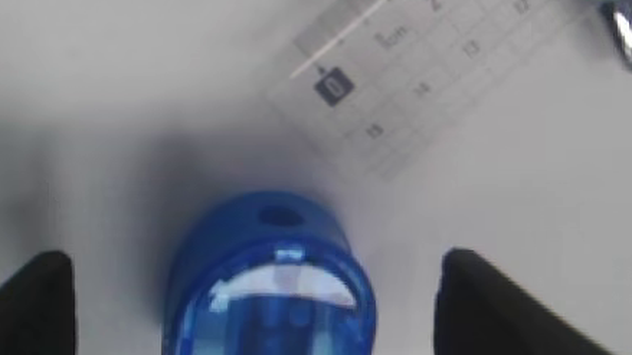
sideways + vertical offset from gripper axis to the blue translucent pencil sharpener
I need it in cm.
0.2 cm right and 0.1 cm down in the gripper frame.
